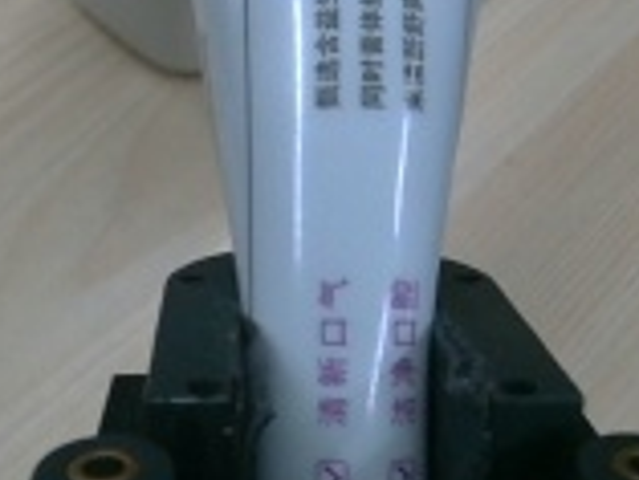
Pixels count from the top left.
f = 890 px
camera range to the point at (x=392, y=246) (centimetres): 9
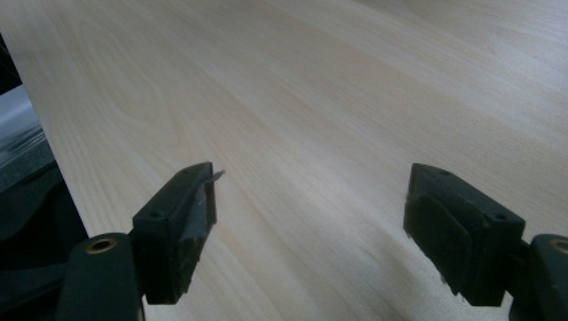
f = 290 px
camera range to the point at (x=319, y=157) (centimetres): 16
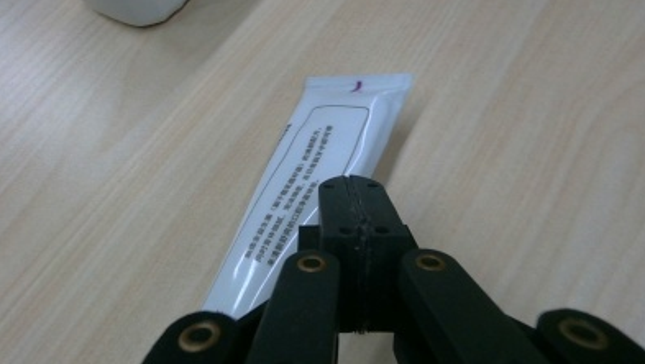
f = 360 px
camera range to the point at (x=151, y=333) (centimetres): 13
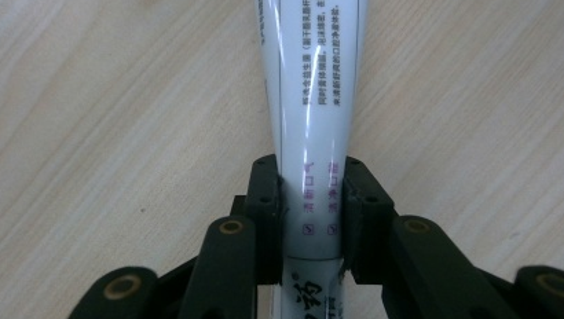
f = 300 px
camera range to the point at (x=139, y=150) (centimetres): 13
